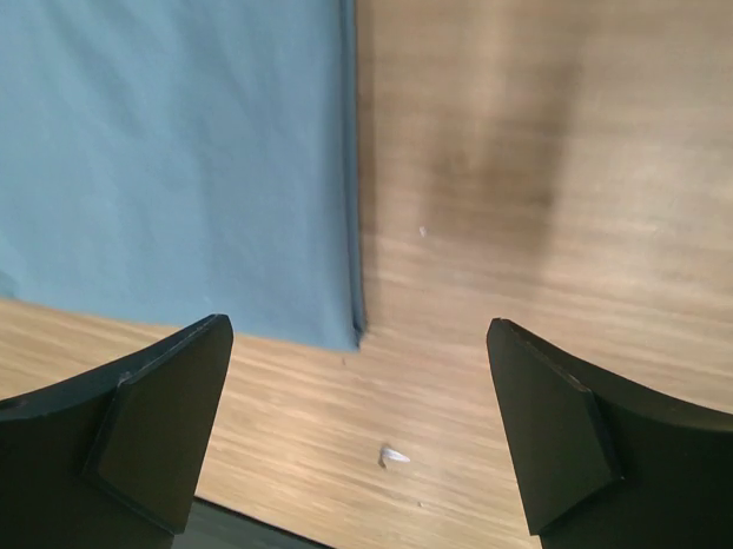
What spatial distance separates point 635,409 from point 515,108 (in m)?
0.126

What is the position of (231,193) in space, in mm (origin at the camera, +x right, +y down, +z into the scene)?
(-64, -38, 219)

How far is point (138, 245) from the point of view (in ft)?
0.808

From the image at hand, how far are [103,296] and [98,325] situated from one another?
0.096 feet

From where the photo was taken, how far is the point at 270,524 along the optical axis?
0.311 meters

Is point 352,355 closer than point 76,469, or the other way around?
point 76,469

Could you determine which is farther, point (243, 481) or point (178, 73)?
point (243, 481)

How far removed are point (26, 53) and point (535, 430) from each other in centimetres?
28.1

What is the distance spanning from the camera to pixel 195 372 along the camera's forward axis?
0.118 m

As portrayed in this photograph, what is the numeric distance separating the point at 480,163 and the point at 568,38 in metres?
0.051

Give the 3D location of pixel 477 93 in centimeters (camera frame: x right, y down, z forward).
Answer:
(4.1, -6.7, 17.0)

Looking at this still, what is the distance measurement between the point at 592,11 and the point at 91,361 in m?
0.332

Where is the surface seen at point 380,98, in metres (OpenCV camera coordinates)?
(0.005, -0.070, 0.182)

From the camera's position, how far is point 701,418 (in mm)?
68

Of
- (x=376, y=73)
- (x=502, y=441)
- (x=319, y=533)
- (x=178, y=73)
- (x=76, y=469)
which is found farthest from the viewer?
(x=319, y=533)

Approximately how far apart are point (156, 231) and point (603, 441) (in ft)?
0.743

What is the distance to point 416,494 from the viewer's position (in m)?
0.258

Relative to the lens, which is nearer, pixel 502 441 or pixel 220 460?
pixel 502 441

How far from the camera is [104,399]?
0.257 ft

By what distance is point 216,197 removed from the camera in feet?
0.727

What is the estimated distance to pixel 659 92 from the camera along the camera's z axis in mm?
153

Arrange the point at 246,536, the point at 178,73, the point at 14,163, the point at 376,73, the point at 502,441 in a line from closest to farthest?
the point at 376,73 < the point at 178,73 < the point at 502,441 < the point at 14,163 < the point at 246,536

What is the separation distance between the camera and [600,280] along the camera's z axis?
18.3 cm
